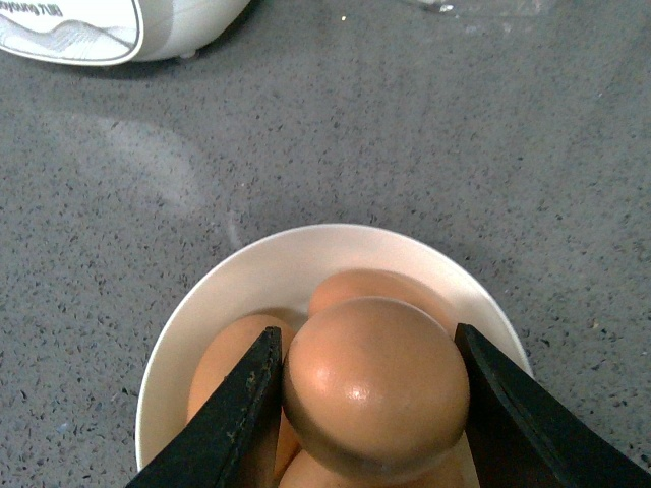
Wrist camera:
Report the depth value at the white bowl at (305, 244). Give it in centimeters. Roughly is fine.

15 cm

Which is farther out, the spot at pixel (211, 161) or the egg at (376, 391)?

The spot at pixel (211, 161)

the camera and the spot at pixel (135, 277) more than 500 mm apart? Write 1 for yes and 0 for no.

0

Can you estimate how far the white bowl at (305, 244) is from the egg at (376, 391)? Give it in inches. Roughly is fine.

3 in

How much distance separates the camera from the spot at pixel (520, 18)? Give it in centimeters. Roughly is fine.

31 cm

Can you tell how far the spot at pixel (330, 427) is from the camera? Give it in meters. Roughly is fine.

0.08 m

